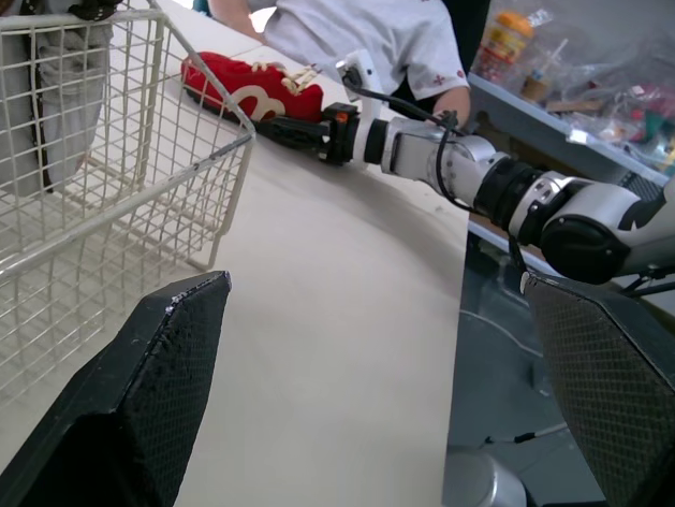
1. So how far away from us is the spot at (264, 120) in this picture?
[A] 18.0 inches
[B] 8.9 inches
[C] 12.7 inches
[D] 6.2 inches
A
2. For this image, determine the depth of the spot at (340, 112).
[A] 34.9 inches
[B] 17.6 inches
B
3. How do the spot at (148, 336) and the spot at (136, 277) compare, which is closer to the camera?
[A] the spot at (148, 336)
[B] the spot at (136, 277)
A
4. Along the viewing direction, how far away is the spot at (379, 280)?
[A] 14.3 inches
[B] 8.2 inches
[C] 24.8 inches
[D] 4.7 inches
A
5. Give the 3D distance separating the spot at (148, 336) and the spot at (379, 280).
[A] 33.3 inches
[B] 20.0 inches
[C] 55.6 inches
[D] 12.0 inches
D
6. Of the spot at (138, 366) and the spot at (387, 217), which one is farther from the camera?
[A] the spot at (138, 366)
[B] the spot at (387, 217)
B
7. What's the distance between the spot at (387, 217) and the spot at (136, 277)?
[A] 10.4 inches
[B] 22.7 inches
A
